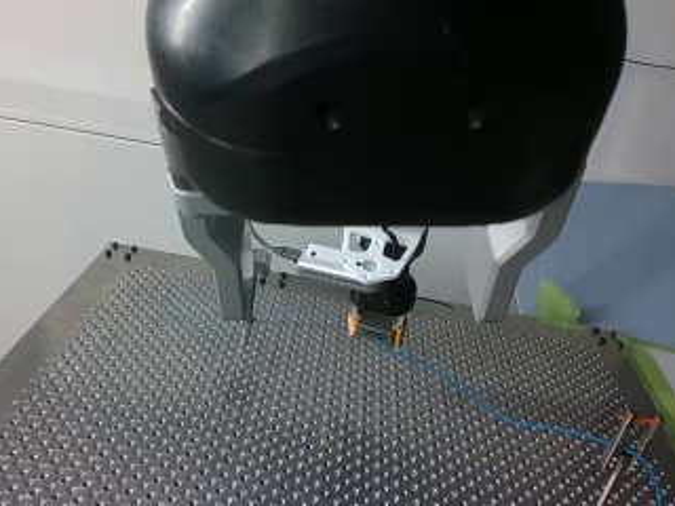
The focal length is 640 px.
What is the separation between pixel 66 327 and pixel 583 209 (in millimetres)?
1035

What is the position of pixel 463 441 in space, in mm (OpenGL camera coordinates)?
(142, -215, -728)

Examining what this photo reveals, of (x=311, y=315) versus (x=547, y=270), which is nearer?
(x=311, y=315)

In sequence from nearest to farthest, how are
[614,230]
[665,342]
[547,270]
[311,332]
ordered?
[311,332]
[665,342]
[547,270]
[614,230]

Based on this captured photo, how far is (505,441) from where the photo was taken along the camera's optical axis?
741mm

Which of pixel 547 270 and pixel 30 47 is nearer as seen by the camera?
pixel 547 270

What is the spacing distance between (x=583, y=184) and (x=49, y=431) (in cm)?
119.5

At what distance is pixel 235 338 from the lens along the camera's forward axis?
2.742ft

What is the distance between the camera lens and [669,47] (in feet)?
4.850

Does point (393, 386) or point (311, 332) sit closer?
point (393, 386)

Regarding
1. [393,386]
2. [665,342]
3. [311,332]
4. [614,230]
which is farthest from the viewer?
[614,230]

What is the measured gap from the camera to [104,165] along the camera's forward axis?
4.754 ft

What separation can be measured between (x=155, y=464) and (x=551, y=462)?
0.431 meters

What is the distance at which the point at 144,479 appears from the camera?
0.598m

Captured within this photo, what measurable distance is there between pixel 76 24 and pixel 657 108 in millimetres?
1379

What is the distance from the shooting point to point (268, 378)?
2.529 feet

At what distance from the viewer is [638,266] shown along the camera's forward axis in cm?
120.8

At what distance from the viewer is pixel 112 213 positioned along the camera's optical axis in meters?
1.503

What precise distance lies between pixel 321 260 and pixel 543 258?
74.3cm

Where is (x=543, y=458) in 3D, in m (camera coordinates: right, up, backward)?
(0.231, -0.232, -0.726)

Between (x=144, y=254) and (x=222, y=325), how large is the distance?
228mm

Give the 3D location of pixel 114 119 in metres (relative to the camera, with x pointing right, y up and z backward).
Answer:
(-0.514, 0.309, -1.477)

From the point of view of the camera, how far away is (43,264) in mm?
1579
